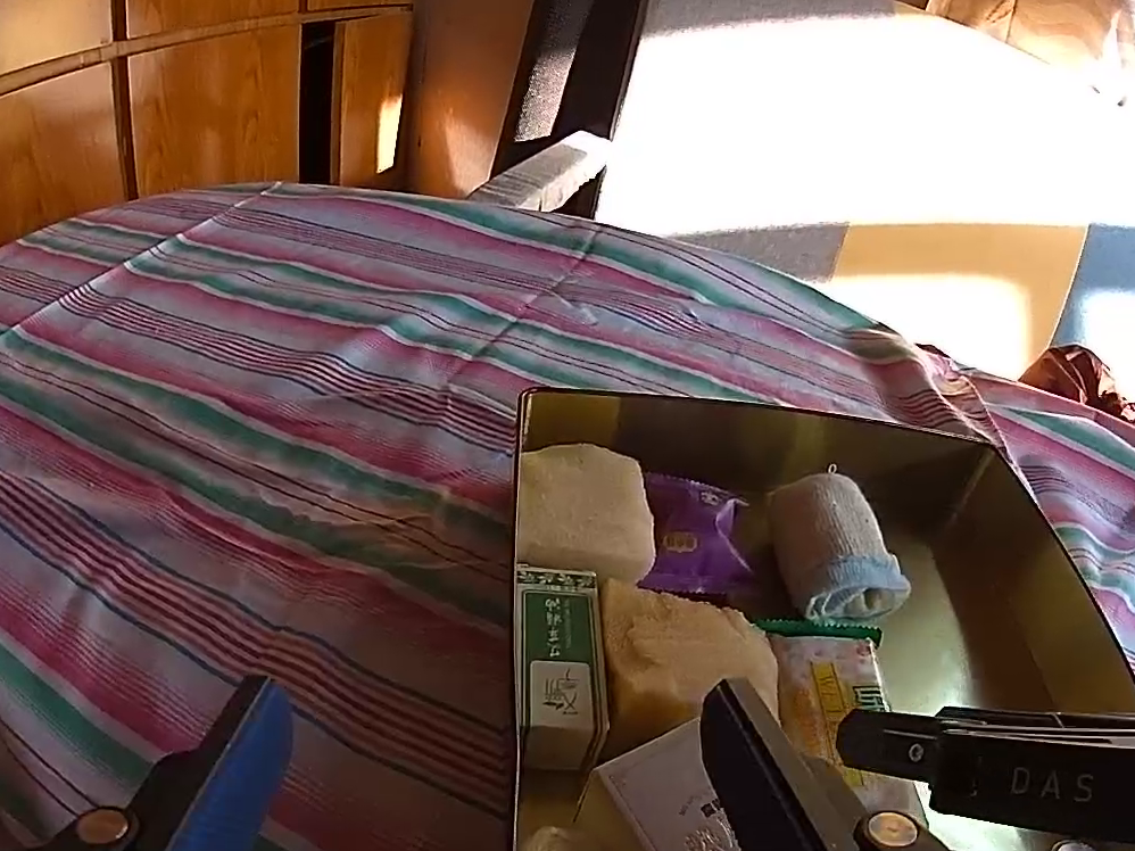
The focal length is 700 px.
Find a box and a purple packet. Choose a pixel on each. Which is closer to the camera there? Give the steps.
Box: at (557, 603), depth ≈ 24.8 cm
Purple packet: at (697, 556), depth ≈ 28.3 cm
Compare the depths: 24.8 < 28.3
Closer: box
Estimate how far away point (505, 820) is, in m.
0.216
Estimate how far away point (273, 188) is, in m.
0.632
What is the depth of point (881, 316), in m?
0.908
